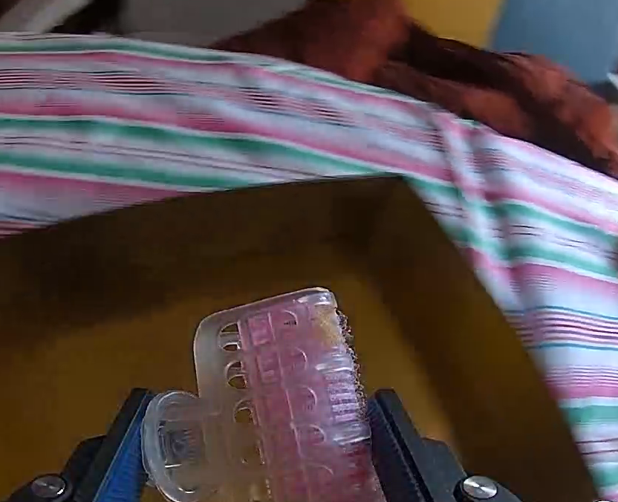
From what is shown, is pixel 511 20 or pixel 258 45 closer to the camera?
pixel 258 45

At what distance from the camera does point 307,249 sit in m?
0.27

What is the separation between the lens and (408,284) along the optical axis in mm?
272

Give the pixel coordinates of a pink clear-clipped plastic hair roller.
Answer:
(294, 425)

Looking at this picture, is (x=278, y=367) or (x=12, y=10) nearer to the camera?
(x=278, y=367)

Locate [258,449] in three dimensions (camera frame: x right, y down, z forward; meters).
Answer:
(-0.012, 0.049, 0.106)

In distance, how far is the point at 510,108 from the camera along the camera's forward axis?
1.726 feet

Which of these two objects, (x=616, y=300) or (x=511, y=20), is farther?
(x=511, y=20)

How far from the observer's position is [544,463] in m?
0.19

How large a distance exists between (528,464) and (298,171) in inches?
9.32

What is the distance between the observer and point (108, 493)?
73 mm

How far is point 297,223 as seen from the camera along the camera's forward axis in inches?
9.97

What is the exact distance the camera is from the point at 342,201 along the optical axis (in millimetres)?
253

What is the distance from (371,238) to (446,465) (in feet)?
0.68

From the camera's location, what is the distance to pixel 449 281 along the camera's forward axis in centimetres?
24.2

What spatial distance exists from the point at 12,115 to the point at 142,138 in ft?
0.40

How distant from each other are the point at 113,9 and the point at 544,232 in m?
0.88

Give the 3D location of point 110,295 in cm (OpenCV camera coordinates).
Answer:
(-10.5, 2.3, 22.5)
